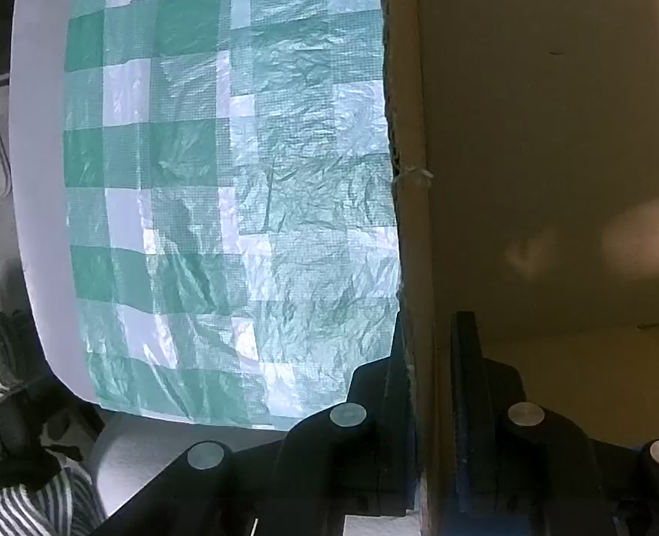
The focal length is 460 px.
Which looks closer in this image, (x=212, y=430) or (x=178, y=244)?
(x=178, y=244)

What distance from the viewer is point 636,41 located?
0.465 ft

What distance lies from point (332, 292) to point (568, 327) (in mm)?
104

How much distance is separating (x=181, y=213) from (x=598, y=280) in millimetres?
187

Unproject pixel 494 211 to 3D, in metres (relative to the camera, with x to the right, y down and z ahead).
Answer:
(0.065, -0.022, 0.174)

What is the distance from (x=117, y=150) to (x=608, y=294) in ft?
0.776

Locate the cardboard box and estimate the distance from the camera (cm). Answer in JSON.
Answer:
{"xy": [583, 89], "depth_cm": 15.3}

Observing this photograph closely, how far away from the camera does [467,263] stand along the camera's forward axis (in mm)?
181

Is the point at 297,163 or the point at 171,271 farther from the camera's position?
the point at 171,271

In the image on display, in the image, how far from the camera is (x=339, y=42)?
172 millimetres

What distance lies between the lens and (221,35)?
0.181m

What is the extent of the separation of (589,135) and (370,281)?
11.0 cm

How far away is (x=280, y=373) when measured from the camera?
0.216m

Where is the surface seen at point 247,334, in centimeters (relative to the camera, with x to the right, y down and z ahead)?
(-3.9, 3.1, 21.4)

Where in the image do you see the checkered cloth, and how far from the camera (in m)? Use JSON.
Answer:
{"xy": [223, 35], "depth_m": 0.181}

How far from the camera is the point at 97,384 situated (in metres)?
0.245

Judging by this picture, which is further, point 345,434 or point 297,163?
point 297,163

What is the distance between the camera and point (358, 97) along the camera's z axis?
176 millimetres

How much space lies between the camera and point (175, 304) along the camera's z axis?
0.218 meters
